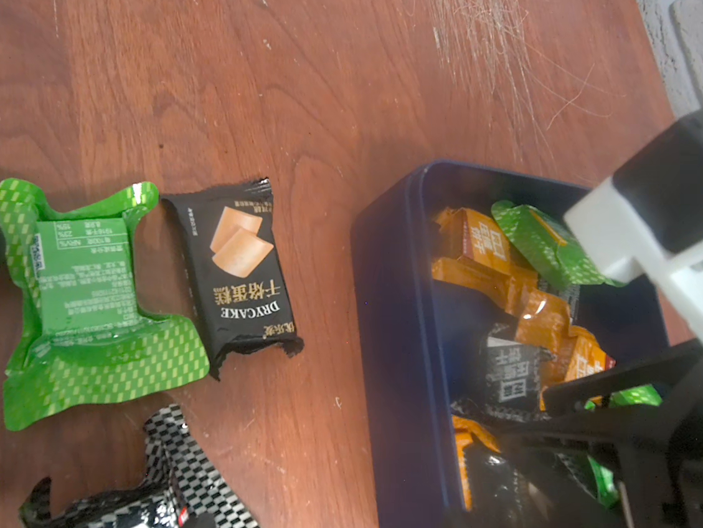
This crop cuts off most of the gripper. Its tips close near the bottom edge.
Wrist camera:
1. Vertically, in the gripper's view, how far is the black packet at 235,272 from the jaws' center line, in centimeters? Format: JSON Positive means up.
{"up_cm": 1}
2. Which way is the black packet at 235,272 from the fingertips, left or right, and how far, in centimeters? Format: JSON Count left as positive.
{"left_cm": 4}
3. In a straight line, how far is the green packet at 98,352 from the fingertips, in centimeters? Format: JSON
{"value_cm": 11}
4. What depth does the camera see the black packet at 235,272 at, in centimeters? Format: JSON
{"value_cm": 19}
